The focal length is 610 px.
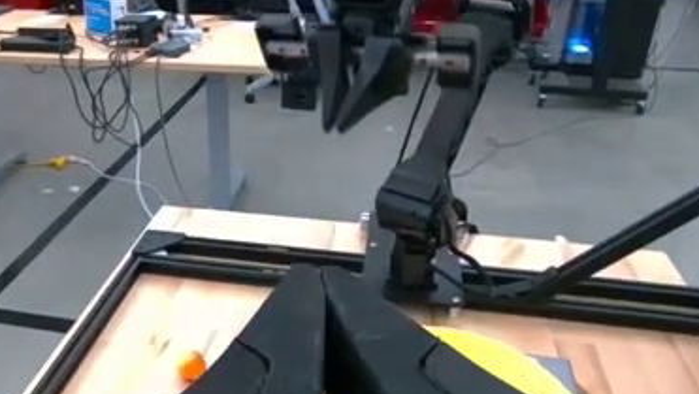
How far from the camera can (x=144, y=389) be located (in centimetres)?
62.3

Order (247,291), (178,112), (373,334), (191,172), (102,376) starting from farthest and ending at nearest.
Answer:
(178,112)
(191,172)
(247,291)
(102,376)
(373,334)

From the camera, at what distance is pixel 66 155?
9.916 feet

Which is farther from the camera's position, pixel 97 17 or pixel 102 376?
pixel 97 17

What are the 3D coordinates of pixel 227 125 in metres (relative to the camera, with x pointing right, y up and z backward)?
(-0.522, 0.303, -2.534)

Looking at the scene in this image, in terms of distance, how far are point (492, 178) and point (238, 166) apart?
1.226 m

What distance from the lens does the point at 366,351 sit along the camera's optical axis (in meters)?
0.075

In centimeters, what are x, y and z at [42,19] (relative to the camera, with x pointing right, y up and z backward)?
(-123.0, 71.3, -229.1)

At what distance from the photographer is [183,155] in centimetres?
309.7

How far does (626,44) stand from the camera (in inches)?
149.66

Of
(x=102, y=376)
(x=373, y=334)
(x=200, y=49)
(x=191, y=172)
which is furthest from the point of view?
(x=191, y=172)

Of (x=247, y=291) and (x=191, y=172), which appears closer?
(x=247, y=291)

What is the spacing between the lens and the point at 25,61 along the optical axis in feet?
6.401

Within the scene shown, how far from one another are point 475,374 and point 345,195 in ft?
9.035

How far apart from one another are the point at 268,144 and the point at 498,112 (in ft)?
4.708

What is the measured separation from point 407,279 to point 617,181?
2.553 m

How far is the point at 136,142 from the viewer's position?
3.216m

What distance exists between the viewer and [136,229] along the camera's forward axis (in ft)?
8.122

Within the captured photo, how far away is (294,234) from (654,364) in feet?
1.560

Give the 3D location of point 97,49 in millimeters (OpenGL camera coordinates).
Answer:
(-885, 516, -2034)

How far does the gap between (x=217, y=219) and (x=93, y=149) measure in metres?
2.480

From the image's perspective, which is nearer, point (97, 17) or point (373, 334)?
point (373, 334)

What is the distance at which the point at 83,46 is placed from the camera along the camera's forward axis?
6.718 ft
